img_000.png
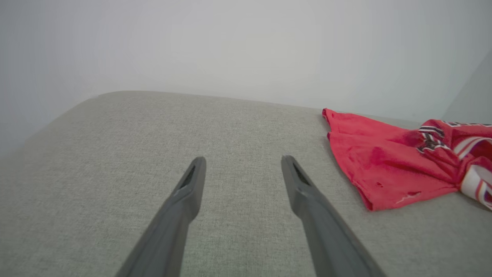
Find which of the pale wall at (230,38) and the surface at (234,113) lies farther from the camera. the pale wall at (230,38)
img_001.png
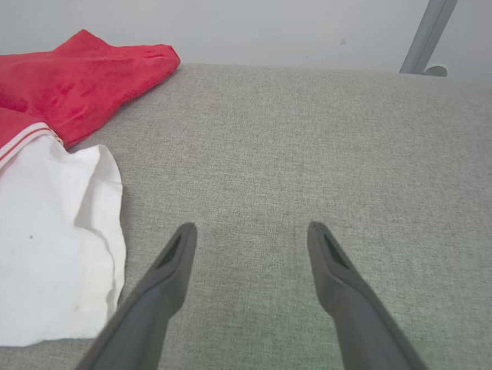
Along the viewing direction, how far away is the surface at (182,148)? 0.217 metres
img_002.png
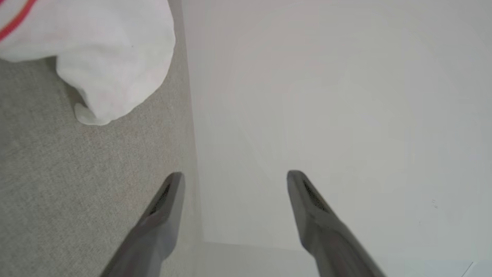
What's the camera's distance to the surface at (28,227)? 0.130 metres
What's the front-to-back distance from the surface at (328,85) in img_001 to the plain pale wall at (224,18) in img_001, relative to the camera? 0.124 metres
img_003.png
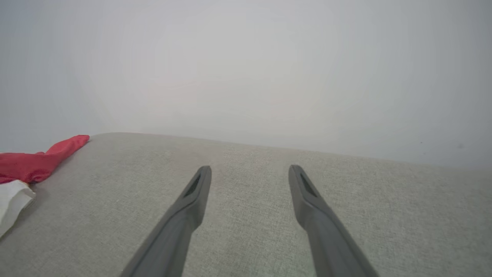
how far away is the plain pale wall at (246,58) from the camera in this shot 0.401 metres
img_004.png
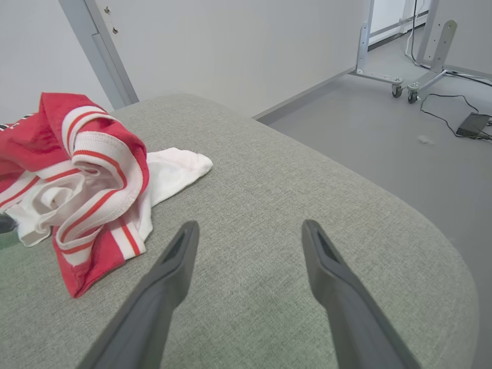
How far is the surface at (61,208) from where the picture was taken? 0.162 metres
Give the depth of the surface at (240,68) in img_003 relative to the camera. 0.419 metres
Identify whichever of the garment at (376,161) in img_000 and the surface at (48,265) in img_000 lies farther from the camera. the garment at (376,161) in img_000
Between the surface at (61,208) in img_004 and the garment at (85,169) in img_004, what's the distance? 0.030 metres
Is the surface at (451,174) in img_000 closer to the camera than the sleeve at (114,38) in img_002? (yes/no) no
